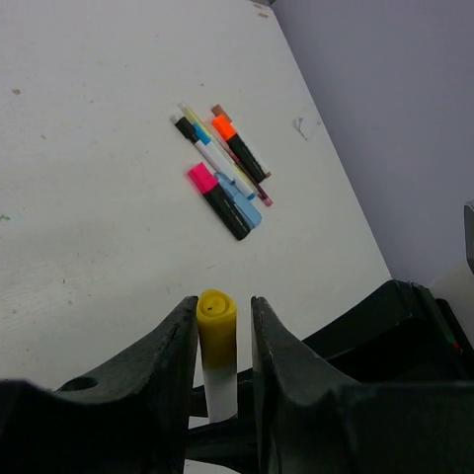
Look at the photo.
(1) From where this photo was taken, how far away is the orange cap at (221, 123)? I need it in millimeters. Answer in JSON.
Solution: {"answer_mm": 509}
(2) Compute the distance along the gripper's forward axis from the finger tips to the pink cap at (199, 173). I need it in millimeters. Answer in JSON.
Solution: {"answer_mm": 282}
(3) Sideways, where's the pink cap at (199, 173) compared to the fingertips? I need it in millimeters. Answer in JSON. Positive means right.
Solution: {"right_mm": -50}
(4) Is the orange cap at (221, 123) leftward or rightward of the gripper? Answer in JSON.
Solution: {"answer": "left"}
